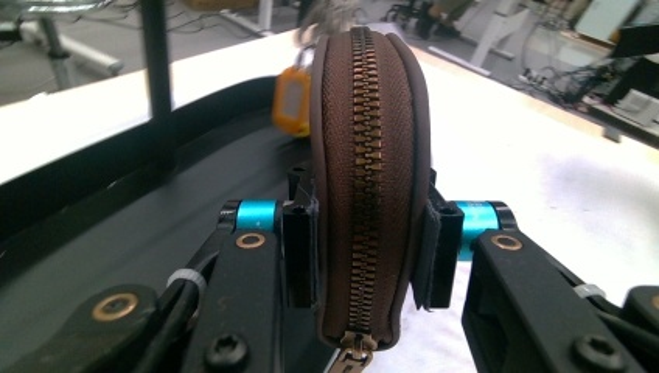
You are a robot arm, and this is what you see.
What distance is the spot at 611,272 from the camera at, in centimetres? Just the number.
23.0

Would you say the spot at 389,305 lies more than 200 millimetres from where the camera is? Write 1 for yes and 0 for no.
0

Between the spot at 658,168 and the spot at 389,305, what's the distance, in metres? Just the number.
0.452

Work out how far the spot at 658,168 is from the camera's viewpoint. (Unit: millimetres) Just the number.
373

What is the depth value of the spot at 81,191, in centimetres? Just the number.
17.4

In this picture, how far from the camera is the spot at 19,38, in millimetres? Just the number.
1473

